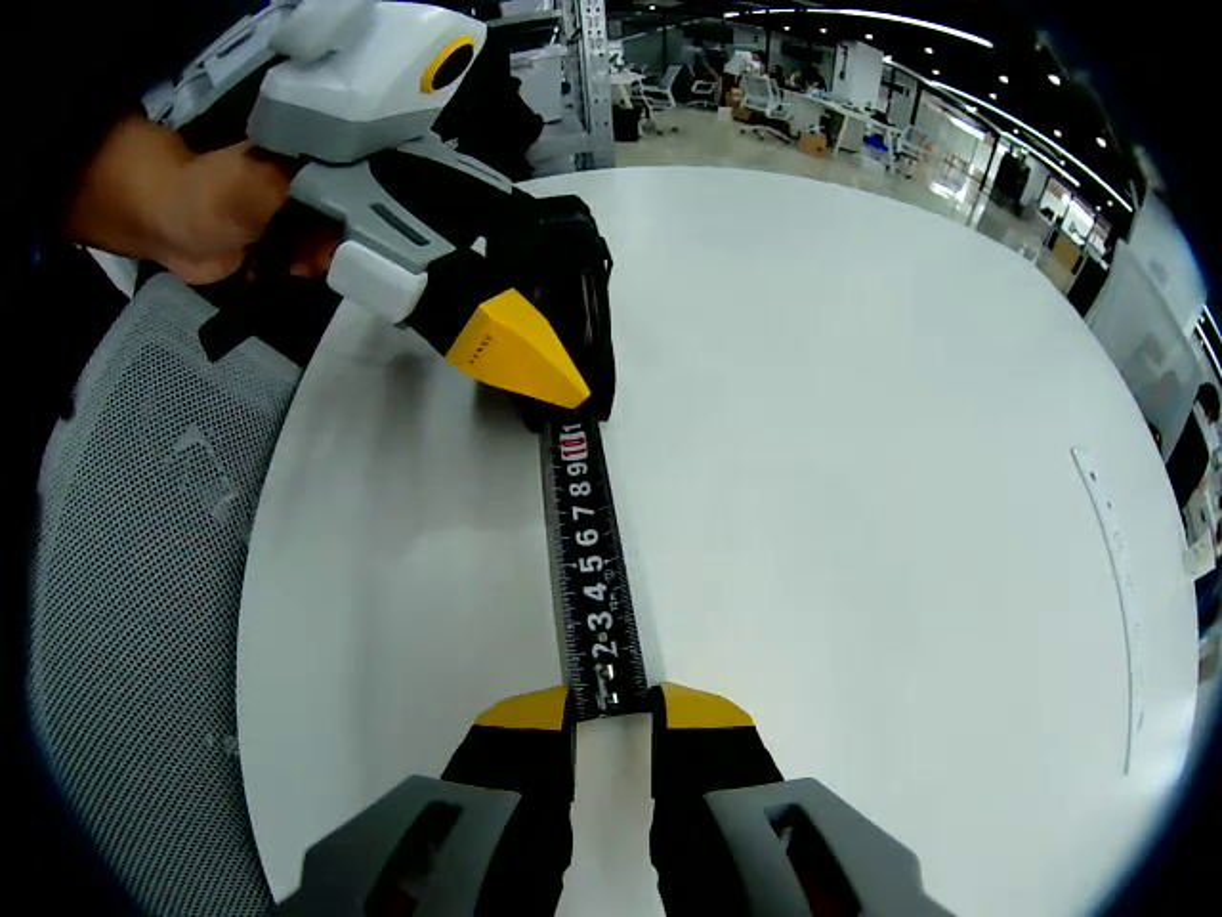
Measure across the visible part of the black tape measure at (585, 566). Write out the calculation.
Physical size ≈ 2.3 cm
Edges: (552, 573), (623, 560)
Size in pixels = sqrt((623 - 552)^2 + (573 - 560)^2) = 72 px
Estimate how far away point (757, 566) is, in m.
0.141
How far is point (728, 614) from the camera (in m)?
0.134
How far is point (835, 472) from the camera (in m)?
0.156
